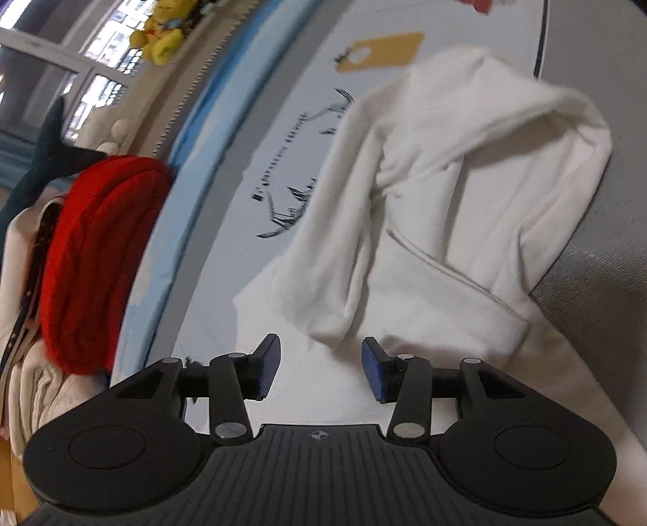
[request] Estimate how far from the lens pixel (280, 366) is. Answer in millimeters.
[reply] 248 millimeters.
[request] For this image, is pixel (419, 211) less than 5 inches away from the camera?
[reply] No.
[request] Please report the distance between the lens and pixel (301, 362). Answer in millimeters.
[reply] 234 millimeters.
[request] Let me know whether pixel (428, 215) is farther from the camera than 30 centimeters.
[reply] No.
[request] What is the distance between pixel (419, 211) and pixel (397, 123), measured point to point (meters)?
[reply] 0.072 meters.
